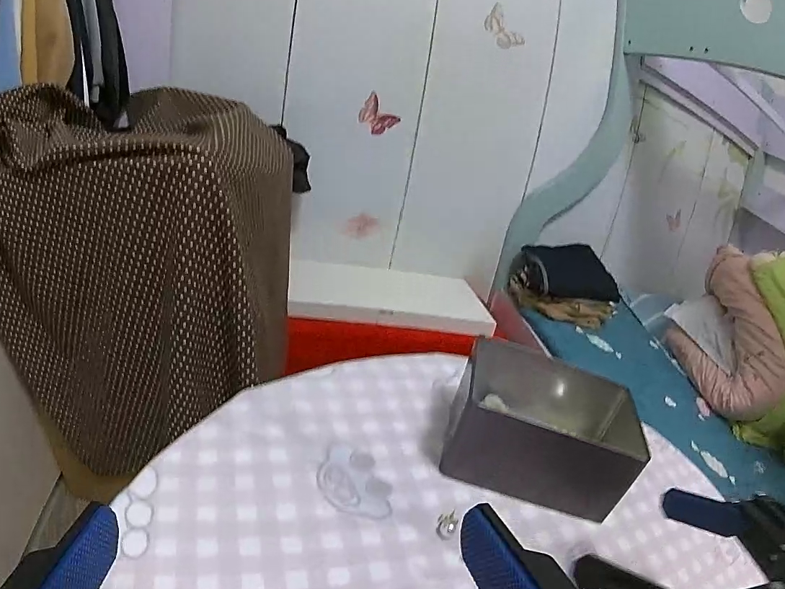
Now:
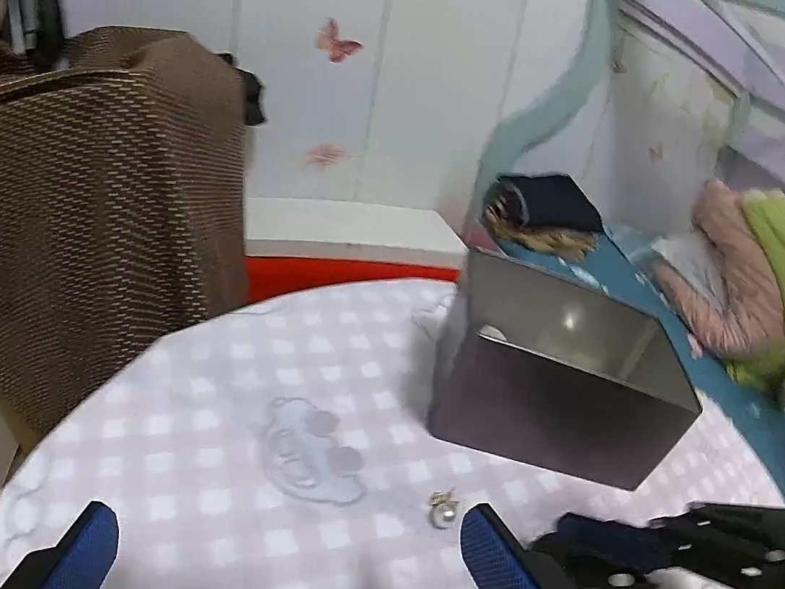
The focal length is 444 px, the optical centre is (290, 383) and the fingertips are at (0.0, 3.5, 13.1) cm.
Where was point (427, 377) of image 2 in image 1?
[441, 433]
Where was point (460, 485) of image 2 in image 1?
[461, 510]
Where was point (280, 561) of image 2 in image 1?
[332, 552]
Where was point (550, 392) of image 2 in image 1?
[534, 448]
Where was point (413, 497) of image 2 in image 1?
[426, 516]
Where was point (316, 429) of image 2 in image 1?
[359, 466]
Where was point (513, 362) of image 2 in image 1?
[504, 426]
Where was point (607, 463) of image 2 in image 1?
[578, 501]
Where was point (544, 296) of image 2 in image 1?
[536, 371]
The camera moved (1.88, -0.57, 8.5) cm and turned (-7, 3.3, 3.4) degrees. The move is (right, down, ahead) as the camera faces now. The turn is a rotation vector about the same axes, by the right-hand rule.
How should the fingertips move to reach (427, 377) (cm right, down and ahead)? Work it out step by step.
In image 1: (441, 433)
Lens distortion: too large to triangulate
Depth ≈ 25.6 cm
Right of the camera ≈ 8.2 cm
Down from the camera ≈ -0.4 cm
Offset = (right, down, depth) - fingertips = (8.2, -0.4, 25.6) - (0.0, 3.5, 13.1) = (8.2, -3.9, 12.5) cm
Would the fingertips close on that exact spot? no
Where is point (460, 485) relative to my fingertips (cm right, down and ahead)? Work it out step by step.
In image 1: (461, 510)
Lens distortion: too large to triangulate
Depth ≈ 20.2 cm
Right of the camera ≈ 8.4 cm
Down from the camera ≈ 5.0 cm
Offset = (right, down, depth) - fingertips = (8.4, 5.0, 20.2) - (0.0, 3.5, 13.1) = (8.4, 1.5, 7.1) cm
Would the fingertips close on that exact spot? no
